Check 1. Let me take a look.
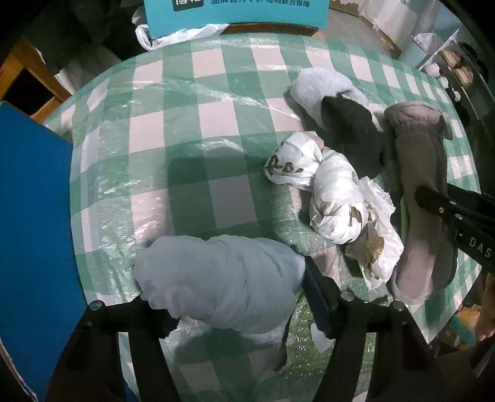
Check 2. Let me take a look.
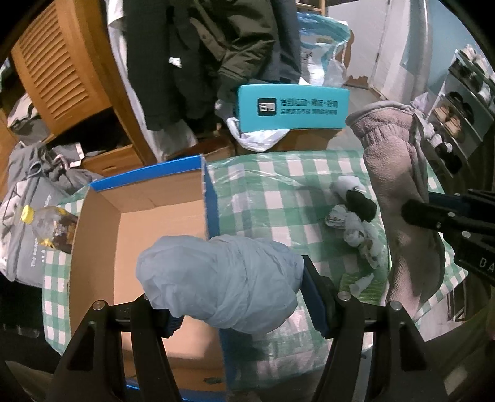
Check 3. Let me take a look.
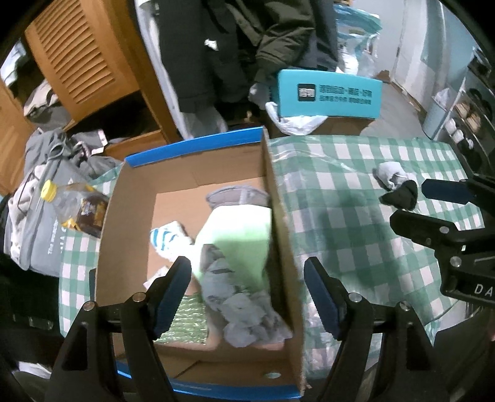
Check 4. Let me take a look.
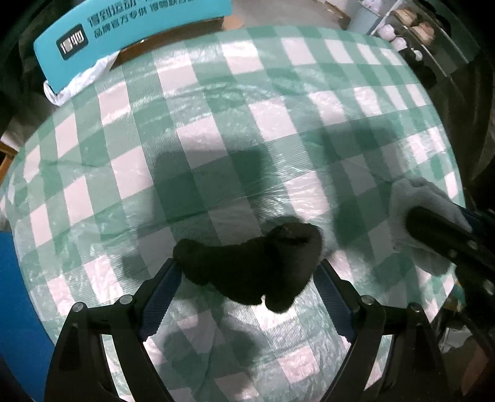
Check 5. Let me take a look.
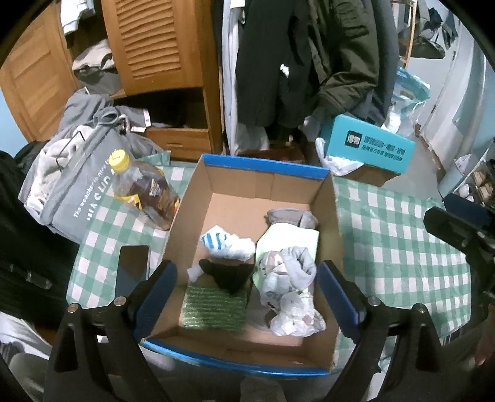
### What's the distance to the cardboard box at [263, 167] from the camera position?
Somewhere near 0.315 meters.

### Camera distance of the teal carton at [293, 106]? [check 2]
The camera is 0.458 meters from the teal carton at [293, 106].

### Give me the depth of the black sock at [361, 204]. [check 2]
0.285 meters.

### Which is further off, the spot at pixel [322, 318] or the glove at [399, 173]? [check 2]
The glove at [399, 173] is farther.

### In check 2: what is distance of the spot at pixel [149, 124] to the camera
I'd estimate 0.477 meters.

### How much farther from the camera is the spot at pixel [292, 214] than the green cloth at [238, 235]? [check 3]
Around 0.056 meters deeper.

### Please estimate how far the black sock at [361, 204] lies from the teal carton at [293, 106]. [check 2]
Around 0.330 meters.

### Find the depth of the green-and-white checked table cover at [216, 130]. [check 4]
Somewhere near 0.133 meters.

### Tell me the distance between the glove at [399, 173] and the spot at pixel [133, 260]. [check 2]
Looks like 0.399 meters.

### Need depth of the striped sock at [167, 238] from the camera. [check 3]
Roughly 0.250 meters.

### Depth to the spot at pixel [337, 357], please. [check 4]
It's roughly 0.120 meters from the lens.

